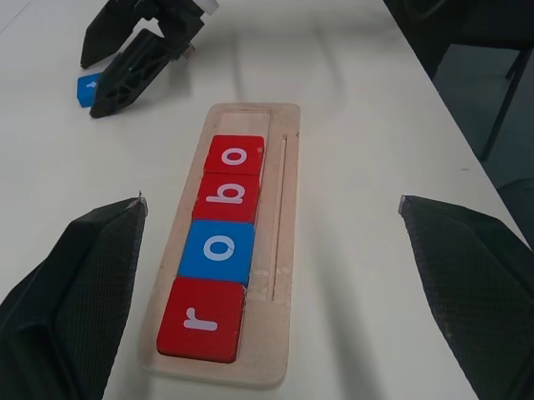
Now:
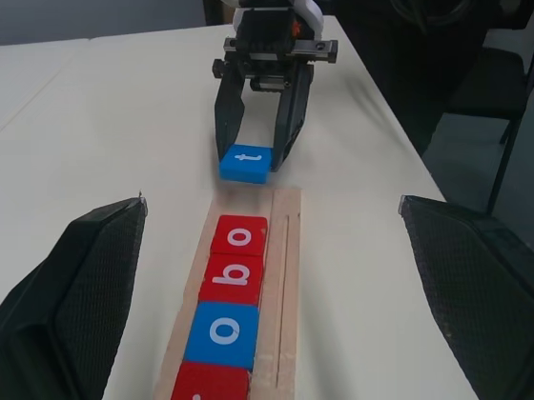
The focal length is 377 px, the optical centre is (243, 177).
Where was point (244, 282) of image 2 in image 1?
[239, 200]
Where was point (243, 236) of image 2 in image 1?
[238, 156]
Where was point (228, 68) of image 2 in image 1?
moved
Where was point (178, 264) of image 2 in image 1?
[171, 186]
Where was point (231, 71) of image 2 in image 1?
moved
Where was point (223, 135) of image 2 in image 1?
moved
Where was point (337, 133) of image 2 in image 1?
[339, 53]
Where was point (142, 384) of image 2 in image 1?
[136, 301]
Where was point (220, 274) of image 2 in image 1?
[214, 193]
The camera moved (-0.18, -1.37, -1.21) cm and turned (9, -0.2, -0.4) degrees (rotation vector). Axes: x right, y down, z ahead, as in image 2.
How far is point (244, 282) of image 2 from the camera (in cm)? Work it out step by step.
In image 1: (239, 200)
Lens distortion: small
With the camera's turn undone = (239, 200) rotated by (-9, 0.2, 0.4) degrees = (240, 260)
Shift in y = 260 - 282 = -22 px
Pixels from centre = 260 - 177 = 83 px
Depth = (focal length · move down - pixels from centre · move ahead) / shift = (377 · (-1.37) - 83 · (-1.21)) / (-22) = (-516.49 - (-100.43)) / (-22) = -416.06 / (-22) = 18.9 cm
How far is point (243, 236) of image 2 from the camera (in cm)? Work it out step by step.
In image 1: (238, 156)
Lens distortion: small
With the camera's turn undone = (238, 156) rotated by (-9, 0.2, 0.4) degrees = (239, 215)
Shift in y = 215 - 236 = -21 px
Pixels from centre = 215 - 177 = 38 px
Depth = (focal length · move down - pixels from centre · move ahead) / shift = (377 · (-1.37) - 38 · (-1.21)) / (-21) = (-516.49 - (-45.98)) / (-21) = -470.51 / (-21) = 22.4 cm
